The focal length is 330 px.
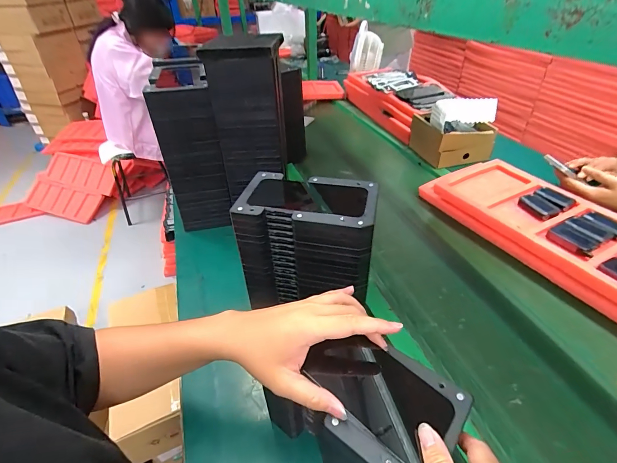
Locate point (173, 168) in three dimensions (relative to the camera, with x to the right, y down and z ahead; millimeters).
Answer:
(-257, -121, 623)

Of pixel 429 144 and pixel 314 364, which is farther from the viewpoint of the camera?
pixel 429 144

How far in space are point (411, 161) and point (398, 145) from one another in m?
0.099

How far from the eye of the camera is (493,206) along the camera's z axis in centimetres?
69.9

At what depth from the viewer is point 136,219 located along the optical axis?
2.070 metres

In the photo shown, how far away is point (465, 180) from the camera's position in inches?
31.49

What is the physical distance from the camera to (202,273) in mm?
633

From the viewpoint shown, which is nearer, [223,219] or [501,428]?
[501,428]

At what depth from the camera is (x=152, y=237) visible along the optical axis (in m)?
2.102

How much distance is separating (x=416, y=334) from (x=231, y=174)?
0.442 meters

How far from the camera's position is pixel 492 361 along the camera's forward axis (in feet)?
1.592

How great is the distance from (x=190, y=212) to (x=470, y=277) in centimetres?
58.6

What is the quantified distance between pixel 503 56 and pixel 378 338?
234.0 centimetres

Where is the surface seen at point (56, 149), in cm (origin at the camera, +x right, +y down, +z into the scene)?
(-178.1, -58.1, 230.7)

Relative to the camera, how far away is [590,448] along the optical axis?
0.392m

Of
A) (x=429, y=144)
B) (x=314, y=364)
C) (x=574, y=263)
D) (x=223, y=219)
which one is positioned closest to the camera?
(x=314, y=364)

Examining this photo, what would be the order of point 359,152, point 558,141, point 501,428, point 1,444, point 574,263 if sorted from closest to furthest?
point 1,444 < point 501,428 < point 574,263 < point 359,152 < point 558,141

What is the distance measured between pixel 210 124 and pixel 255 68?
0.127 metres

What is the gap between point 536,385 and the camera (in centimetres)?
45.8

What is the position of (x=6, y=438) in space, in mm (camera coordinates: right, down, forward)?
(-196, 134, 212)

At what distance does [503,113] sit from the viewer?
6.667 feet

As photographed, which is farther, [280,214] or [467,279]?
[467,279]

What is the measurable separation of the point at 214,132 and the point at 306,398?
0.479 metres
